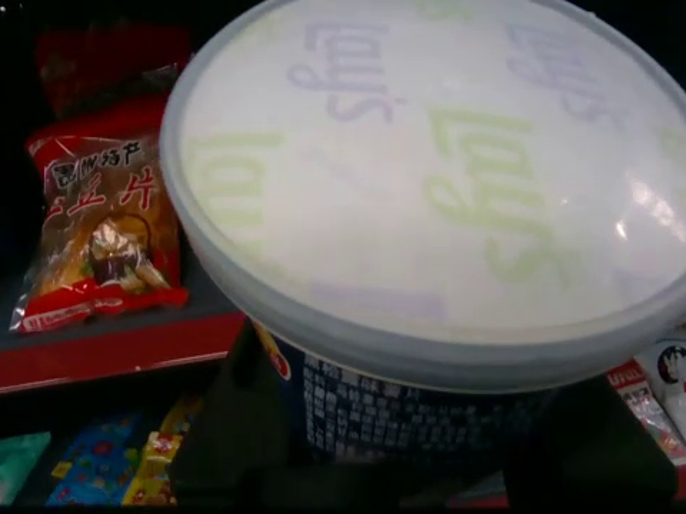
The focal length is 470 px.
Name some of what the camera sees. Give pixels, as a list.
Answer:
- held can (445, 170)

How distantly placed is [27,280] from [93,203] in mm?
111

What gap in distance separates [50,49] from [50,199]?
208 millimetres

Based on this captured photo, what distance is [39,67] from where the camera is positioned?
0.59m

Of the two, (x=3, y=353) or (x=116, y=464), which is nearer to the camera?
(x=3, y=353)

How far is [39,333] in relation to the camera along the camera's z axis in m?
0.47

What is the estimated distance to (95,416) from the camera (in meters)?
0.89

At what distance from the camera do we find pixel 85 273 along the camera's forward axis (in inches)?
18.09

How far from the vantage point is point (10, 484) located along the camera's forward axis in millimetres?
852

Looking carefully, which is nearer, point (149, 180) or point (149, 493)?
point (149, 180)

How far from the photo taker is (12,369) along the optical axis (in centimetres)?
45.2

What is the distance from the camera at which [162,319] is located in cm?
43.3

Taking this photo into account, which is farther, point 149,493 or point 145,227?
point 149,493

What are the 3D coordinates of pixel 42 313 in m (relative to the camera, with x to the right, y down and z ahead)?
(-0.302, 0.057, 0.470)

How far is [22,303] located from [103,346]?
124mm

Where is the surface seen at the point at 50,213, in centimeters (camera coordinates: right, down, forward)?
(-31.8, -4.7, 51.1)

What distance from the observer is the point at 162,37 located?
0.57 m

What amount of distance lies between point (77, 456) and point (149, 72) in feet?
2.20
